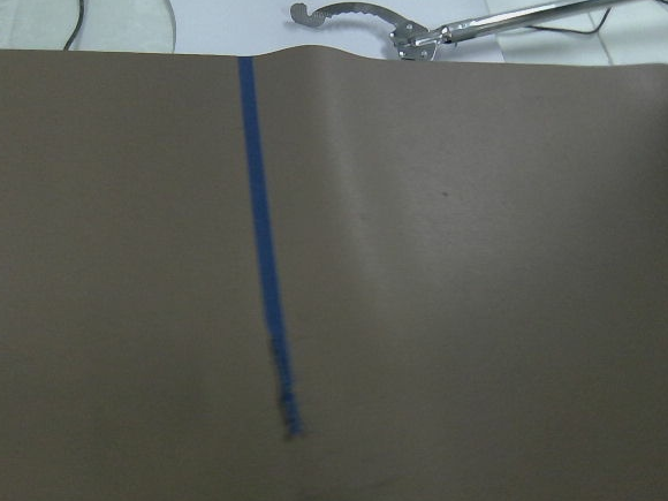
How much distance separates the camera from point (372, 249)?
0.323 metres

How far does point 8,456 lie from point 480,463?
0.229 meters

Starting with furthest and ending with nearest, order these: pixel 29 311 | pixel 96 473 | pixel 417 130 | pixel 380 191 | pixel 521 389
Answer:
pixel 417 130
pixel 380 191
pixel 521 389
pixel 29 311
pixel 96 473

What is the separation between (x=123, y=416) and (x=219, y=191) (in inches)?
5.34

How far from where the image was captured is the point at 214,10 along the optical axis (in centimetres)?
52.1

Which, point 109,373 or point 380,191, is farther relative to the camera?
point 380,191

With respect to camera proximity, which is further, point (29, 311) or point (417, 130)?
point (417, 130)

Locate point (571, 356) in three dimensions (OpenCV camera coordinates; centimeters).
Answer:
(14.0, 6.2, 31.4)

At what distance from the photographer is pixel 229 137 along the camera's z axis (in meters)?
0.342

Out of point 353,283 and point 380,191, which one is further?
point 380,191

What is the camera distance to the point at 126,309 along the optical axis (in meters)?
0.285

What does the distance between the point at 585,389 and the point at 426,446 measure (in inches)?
4.02

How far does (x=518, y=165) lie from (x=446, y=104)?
67 millimetres

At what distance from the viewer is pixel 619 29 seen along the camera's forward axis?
0.615 m

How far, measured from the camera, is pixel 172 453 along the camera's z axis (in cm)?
25.9

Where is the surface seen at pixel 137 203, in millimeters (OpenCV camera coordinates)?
(-114, -27, 313)

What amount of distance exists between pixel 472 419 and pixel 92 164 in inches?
10.32

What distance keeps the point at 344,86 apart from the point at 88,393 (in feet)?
0.820

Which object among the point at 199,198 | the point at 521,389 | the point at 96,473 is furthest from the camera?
the point at 199,198

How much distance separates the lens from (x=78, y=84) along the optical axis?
342 millimetres

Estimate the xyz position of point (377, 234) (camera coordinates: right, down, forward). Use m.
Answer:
(0.027, -0.010, 0.328)

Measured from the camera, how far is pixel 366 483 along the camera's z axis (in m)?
0.267

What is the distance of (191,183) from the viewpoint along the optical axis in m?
0.324
